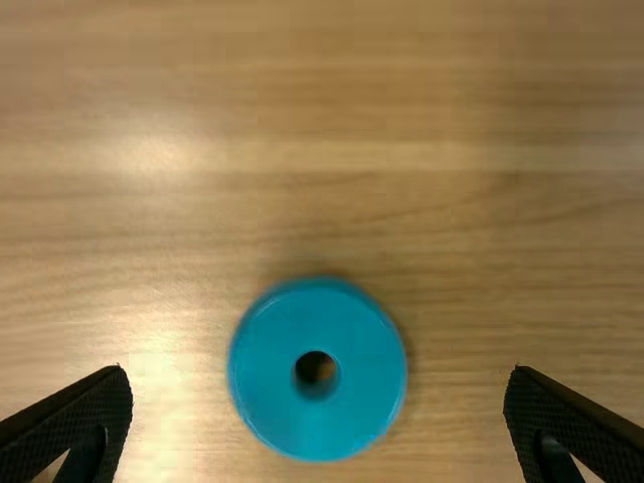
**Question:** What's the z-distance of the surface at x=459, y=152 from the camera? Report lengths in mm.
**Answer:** 146mm.

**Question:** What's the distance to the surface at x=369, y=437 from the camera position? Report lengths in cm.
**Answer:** 12.5cm.

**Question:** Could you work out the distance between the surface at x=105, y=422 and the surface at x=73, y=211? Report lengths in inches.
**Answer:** 3.8in.

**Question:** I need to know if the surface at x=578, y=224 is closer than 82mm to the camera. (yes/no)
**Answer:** No.

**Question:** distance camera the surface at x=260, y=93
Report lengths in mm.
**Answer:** 149mm.

